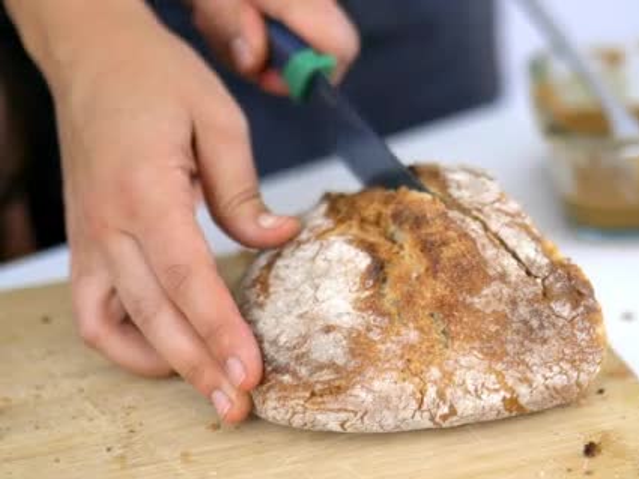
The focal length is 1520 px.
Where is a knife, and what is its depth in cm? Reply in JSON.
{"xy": [336, 111], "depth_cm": 66.4}
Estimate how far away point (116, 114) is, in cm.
63.4
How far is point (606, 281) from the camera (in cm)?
73.2
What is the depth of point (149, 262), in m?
0.62
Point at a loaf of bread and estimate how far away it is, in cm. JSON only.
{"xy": [420, 313], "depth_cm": 60.5}
